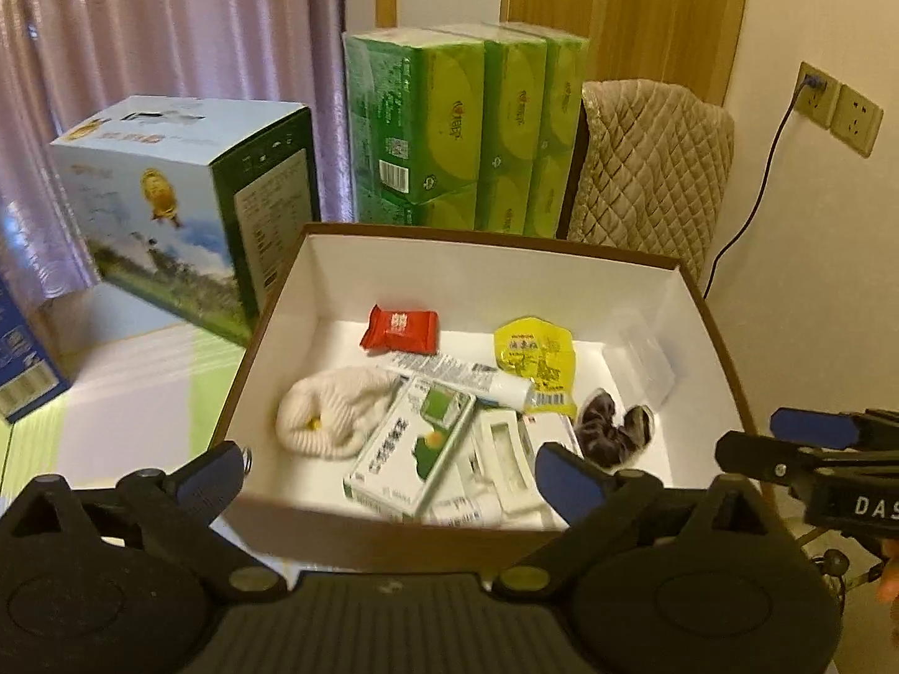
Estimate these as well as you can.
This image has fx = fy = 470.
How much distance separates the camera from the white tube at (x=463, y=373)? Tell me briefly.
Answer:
Maybe 38 cm.
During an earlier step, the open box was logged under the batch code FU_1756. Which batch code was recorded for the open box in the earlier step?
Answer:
Batch code FU_1756
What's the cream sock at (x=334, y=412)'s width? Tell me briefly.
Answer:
Just about 7 cm.
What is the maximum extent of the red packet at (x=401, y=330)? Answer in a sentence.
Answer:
It's 7 cm long.
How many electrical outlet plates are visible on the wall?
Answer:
There are two outlet plates on the wall.
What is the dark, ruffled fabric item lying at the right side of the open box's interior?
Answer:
A hair scrunchie
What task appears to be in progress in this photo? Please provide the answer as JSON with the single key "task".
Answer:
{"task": "picking or sorting small assorted items in an open box"}
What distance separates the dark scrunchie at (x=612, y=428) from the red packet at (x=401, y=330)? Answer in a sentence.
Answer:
I'd say 20 cm.
